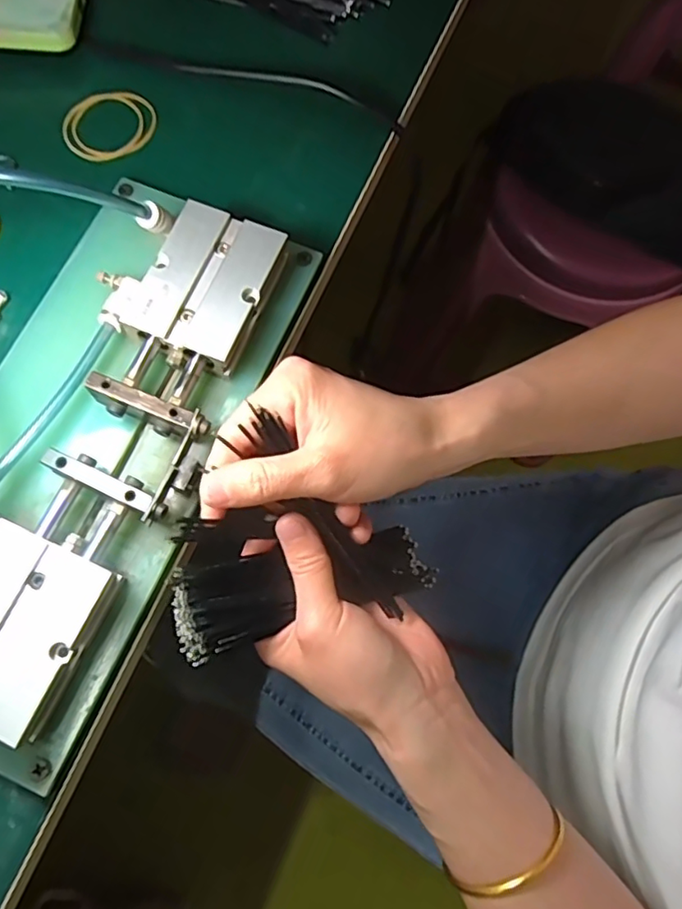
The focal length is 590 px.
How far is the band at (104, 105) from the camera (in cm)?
33.9
